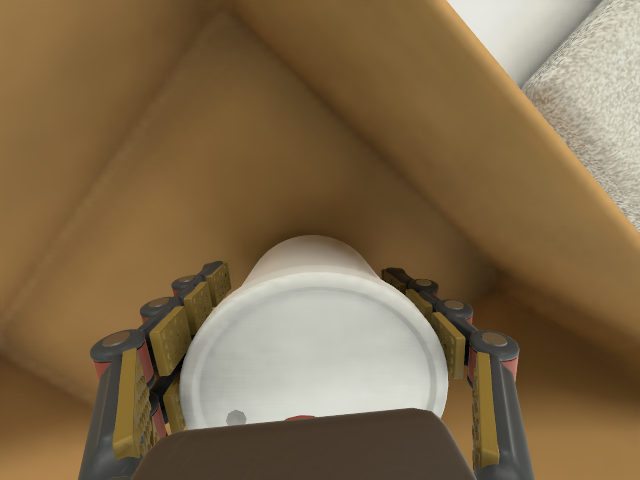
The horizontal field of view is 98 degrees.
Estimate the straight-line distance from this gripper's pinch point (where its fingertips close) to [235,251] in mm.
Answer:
87

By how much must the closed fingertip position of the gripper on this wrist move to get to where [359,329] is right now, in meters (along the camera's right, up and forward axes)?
(0.020, 0.000, -0.063)

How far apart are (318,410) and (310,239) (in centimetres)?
8.9

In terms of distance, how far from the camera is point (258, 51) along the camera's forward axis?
18.9 centimetres

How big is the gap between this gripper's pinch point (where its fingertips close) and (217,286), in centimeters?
5.3

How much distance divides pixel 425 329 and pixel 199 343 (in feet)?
0.269

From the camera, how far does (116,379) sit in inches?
2.92

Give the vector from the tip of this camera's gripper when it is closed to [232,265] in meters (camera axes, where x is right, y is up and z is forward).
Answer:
(-0.065, 0.013, 0.059)

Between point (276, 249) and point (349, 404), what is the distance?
0.294ft

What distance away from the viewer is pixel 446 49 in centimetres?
6.8

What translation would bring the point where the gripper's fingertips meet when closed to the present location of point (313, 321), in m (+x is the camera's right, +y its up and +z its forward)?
(0.003, 0.004, -0.064)

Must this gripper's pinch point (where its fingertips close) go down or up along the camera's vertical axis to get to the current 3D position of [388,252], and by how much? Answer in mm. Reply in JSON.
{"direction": "up", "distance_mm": 23}

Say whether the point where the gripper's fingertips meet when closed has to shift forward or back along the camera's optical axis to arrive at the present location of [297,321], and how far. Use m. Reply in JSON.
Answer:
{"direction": "back", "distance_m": 0.065}

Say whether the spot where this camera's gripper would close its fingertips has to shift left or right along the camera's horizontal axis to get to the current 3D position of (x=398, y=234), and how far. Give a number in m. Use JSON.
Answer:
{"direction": "right", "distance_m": 0.069}

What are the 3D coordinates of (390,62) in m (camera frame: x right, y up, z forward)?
(0.023, 0.058, 0.091)

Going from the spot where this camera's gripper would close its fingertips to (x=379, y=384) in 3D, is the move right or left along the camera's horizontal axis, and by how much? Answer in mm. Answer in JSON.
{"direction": "right", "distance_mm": 29}

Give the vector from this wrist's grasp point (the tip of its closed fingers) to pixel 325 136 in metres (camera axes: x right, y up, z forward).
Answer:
(0.009, 0.109, 0.039)

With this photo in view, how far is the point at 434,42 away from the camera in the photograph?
6.9cm

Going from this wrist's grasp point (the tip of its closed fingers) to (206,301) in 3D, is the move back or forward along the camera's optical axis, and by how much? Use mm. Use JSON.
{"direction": "back", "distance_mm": 29}

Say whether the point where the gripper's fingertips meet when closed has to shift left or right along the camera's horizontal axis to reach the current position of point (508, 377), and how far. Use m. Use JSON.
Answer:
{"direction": "right", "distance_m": 0.064}
